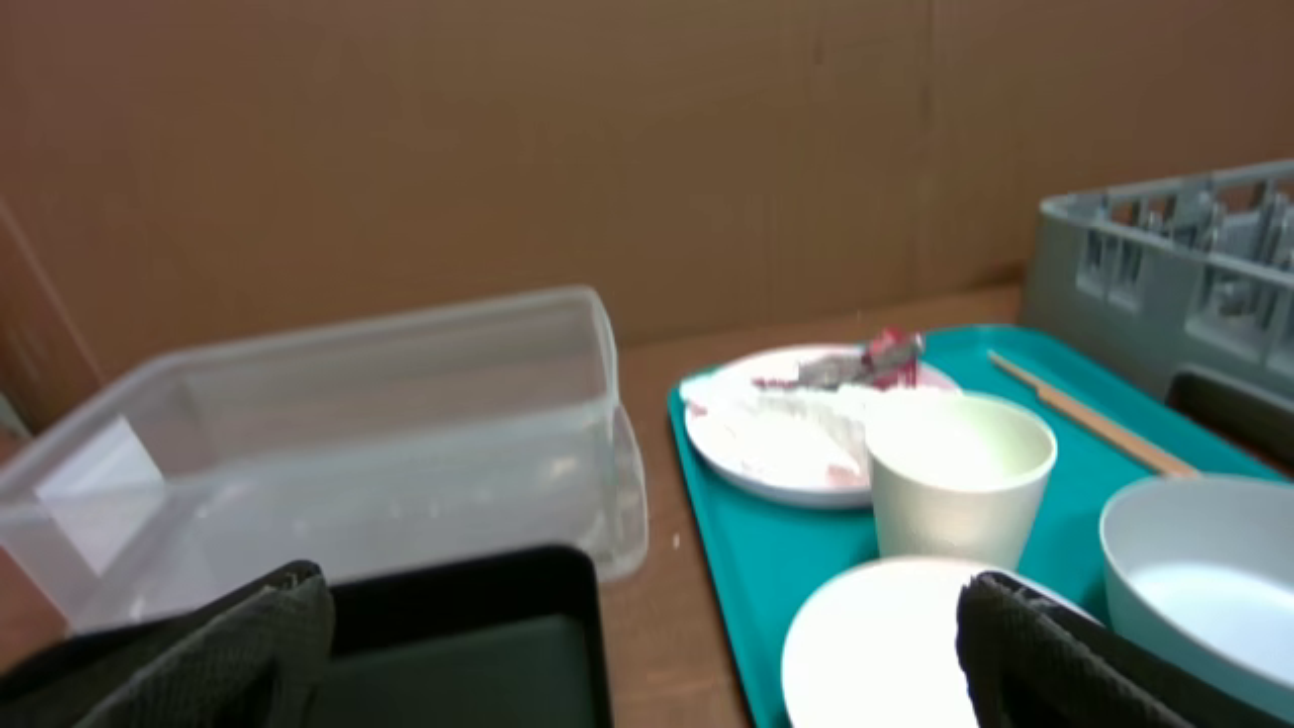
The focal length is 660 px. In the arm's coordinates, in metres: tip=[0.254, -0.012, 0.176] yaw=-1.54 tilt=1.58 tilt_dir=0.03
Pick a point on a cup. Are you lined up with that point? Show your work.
Cup: at (959, 445)
Spot straight below the gripper: below the picture
Gap right in the picture ≈ 0.136 m
Gap up in the picture ≈ 0.190 m
Picture right, in the arm's axes = (cos(yaw), sin(yaw)) = (cos(-1.54), sin(-1.54)) = (0.031, -1.000)
Picture up, in the arm's axes = (-sin(yaw), cos(yaw)) = (1.000, 0.031)
Move = gap right * picture right + gap up * picture up = 0.136 * (0.031, -1.000) + 0.190 * (1.000, 0.031) = (0.194, -0.130) m
Target = tip + move = (0.254, -0.012) + (0.194, -0.130) = (0.448, -0.142) m
Distance to move = sqrt(0.194^2 + (-0.130)^2) = 0.234 m
Lined up (within 0.02 m)? 0.234 >= 0.02, so no
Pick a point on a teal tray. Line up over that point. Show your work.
Teal tray: at (779, 547)
Spot straight below the gripper: below the picture
Gap right in the picture ≈ 0.054 m
Gap up in the picture ≈ 0.211 m
Picture right, in the arm's axes = (cos(yaw), sin(yaw)) = (cos(-1.54), sin(-1.54)) = (0.031, -1.000)
Picture up, in the arm's axes = (-sin(yaw), cos(yaw)) = (1.000, 0.031)
Move = gap right * picture right + gap up * picture up = 0.054 * (0.031, -1.000) + 0.211 * (1.000, 0.031) = (0.213, -0.047) m
Target = tip + move = (0.254, -0.012) + (0.213, -0.047) = (0.467, -0.059) m
Distance to move = sqrt(0.213^2 + (-0.047)^2) = 0.218 m
Already lined up (within 0.02 m)? 0.218 >= 0.02, so no
